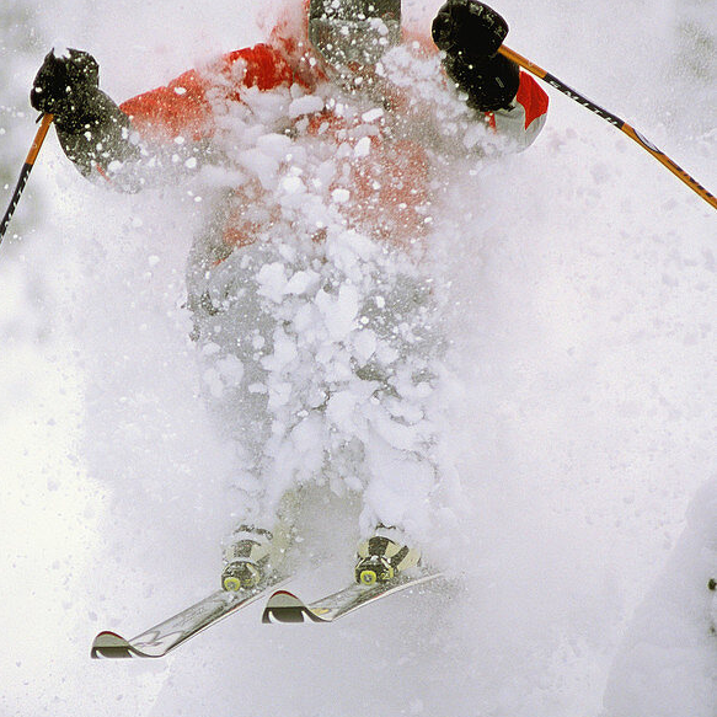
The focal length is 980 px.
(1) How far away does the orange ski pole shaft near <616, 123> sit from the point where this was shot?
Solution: 2.19 m.
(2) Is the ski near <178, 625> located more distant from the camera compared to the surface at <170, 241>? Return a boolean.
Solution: False
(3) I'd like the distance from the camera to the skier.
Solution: 2.38 m.
